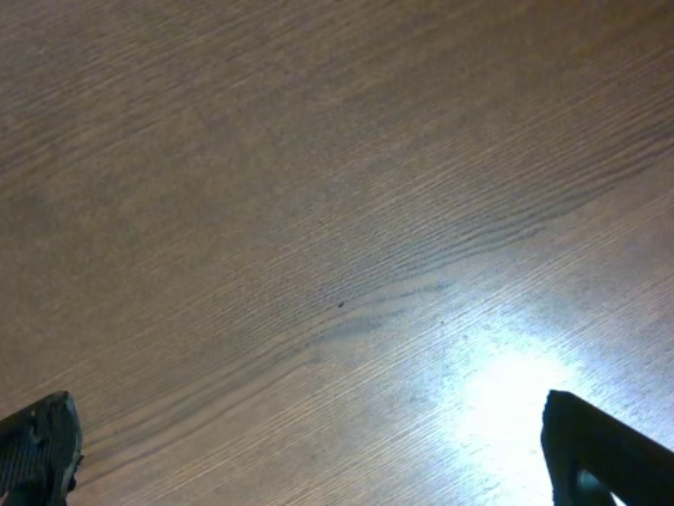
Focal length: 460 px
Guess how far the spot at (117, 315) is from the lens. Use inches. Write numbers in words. ten inches
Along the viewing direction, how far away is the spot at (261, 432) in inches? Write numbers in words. eleven inches
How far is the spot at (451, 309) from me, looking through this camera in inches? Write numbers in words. twelve inches
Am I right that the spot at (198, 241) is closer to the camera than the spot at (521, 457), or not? yes
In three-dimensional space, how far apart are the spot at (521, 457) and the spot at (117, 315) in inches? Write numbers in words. eleven inches
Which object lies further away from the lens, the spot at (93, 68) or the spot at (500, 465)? the spot at (500, 465)
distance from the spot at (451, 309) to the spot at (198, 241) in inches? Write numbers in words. six inches
